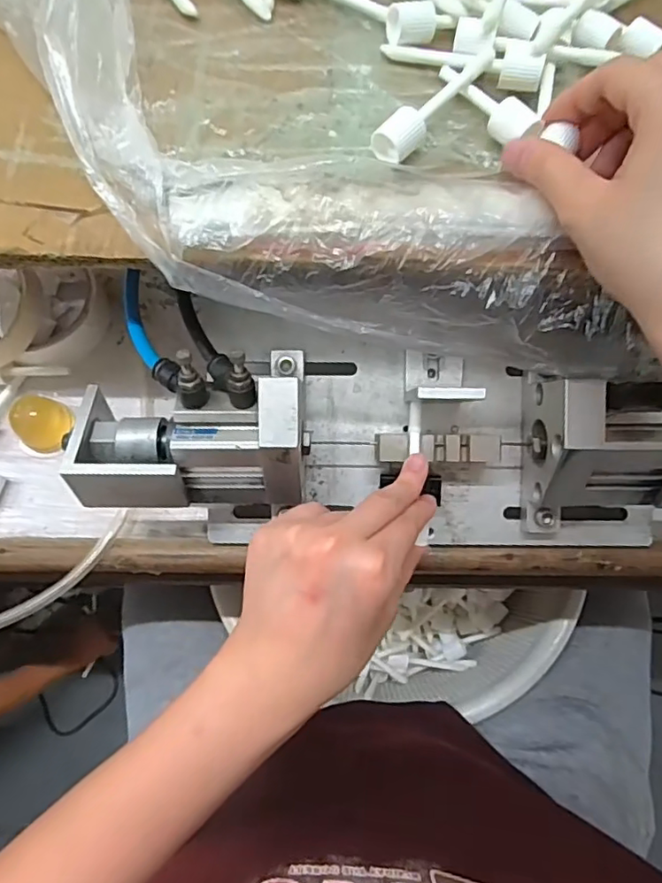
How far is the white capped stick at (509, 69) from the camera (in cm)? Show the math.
Edge pixels: (380, 47), (543, 69)
True span ≈ 8.4 cm
Apparent span = √((543 - 380)² + (69 - 47)²) = 164 px
Focal length ≈ 570 px
Depth = focal length × true span / apparent span = 570 × 8.4 / 164 = 29.2 cm
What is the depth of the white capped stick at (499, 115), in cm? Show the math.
Edge pixels: (447, 66), (519, 137)
True span ≈ 5.0 cm
Apparent span = √((519 - 447)² + (137 - 66)²) = 101 px
Depth = focal length × true span / apparent span = 570 × 5.0 / 101 = 28.2 cm
